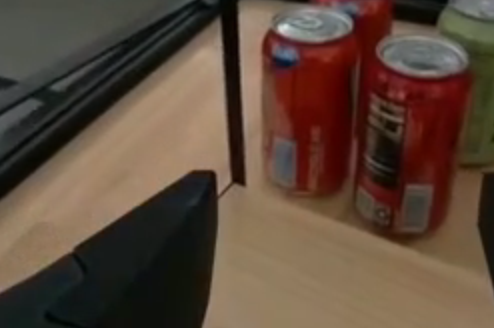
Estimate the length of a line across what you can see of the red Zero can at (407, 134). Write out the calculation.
Physical size ≈ 5.6 cm
Edges: (364, 126), (456, 143)
Size in the image = sqrt((456 - 364)^2 + (143 - 126)^2) = 94 px
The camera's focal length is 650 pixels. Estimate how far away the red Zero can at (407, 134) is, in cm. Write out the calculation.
Distance = focal length * physical size / size in the image = 650 * 5.6 / 94 = 38.7 cm
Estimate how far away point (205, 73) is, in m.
0.613
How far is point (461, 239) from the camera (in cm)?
42.8
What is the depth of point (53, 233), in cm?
42.6
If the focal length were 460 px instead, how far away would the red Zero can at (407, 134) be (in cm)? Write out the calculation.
Distance = focal length * physical size / size in the image = 460 * 5.6 / 94 = 27.4 cm
